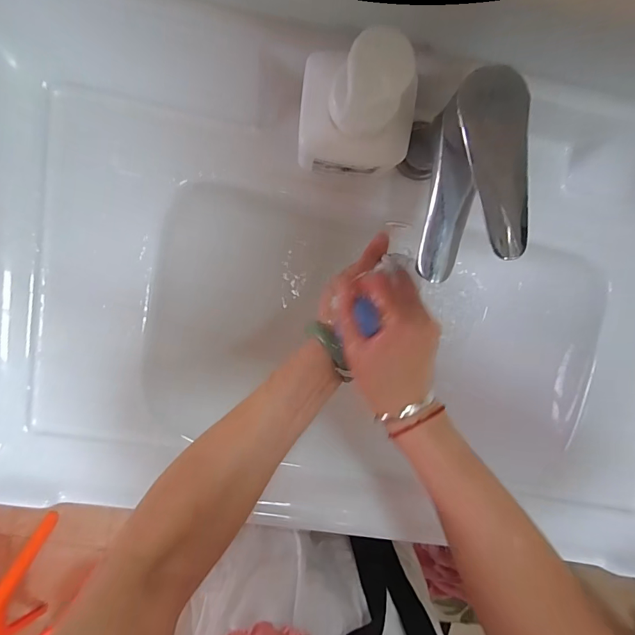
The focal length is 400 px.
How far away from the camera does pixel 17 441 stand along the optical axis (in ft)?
1.314

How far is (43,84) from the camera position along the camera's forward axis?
356 millimetres

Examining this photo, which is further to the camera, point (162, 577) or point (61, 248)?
point (61, 248)

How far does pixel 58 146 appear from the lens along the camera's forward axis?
0.377 meters

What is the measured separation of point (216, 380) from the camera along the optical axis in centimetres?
47.8

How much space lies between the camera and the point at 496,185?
0.243 m

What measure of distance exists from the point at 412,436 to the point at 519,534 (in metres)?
0.095

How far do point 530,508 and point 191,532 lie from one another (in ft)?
1.399

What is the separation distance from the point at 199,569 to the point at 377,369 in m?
0.189

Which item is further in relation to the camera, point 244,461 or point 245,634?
point 245,634

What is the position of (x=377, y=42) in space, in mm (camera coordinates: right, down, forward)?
(30, -140, 205)

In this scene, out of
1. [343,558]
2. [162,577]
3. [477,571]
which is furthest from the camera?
[343,558]

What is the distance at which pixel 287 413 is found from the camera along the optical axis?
1.098ft

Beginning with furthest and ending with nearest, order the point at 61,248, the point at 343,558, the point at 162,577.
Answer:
the point at 343,558 → the point at 61,248 → the point at 162,577

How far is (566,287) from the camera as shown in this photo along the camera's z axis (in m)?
0.465

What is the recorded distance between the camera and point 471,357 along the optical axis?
1.746ft

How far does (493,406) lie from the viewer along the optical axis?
52.6 cm

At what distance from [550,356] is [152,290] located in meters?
0.464

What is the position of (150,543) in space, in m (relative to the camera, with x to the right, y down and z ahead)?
(-0.109, 0.148, 0.264)

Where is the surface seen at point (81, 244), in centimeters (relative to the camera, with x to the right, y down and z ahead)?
(-23.8, -7.3, 40.8)

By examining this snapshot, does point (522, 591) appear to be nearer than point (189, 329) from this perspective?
Yes

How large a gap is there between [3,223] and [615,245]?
635mm

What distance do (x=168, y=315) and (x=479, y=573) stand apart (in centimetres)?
36.3
